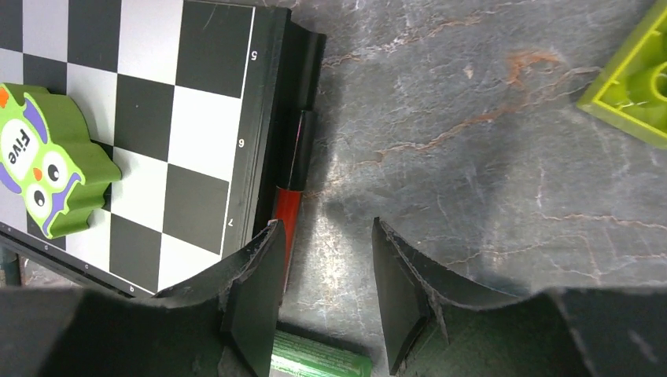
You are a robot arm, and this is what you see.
**Question:** Camera-to-point <561, 283> range in inches? Number only.
**Answer:** 5.5

**Question:** What's the z-distance of point <491, 192> from the camera in inches? Number only.
**Answer:** 5.7

**Question:** Point <483, 35>: more than 2.9 in from the lens or not? Write 1 for yes and 0 for no.
**Answer:** 1

